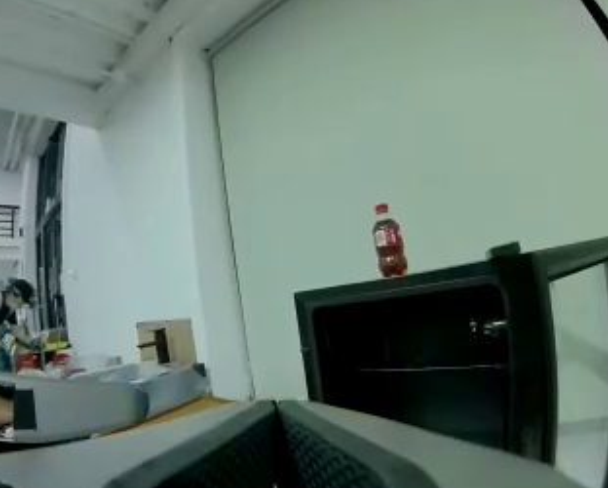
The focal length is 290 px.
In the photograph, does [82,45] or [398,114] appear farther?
[82,45]

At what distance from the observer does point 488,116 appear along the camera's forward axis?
0.855 metres

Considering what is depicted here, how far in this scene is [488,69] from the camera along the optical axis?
33.53 inches

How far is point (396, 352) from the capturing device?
1.777 feet

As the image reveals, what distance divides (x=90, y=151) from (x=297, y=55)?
2107 millimetres

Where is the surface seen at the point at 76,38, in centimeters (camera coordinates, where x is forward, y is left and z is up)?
(152.4, 157.9, 152.3)

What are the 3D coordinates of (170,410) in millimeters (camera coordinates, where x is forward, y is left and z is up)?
(953, 501, -638)

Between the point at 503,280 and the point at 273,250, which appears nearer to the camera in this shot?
the point at 503,280

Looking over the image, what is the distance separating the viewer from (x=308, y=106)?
123.8cm

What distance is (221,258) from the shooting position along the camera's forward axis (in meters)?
1.391

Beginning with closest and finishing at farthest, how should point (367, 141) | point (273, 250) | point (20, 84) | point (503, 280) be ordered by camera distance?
point (503, 280), point (367, 141), point (273, 250), point (20, 84)

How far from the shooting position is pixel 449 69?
92.2 cm

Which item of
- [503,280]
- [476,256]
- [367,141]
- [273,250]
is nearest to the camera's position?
[503,280]

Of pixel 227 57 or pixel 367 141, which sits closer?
pixel 367 141

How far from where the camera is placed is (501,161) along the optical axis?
83.2 centimetres

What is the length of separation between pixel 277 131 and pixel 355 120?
1.278 feet

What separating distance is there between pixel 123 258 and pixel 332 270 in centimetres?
138.6

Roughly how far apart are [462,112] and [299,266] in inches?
32.57

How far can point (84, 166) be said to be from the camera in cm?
226.1

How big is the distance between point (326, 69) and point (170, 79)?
3.244ft

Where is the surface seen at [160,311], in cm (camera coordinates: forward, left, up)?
(142.6, 75.9, -35.6)

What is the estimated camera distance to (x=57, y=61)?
1.614 metres

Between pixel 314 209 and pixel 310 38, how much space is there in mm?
842
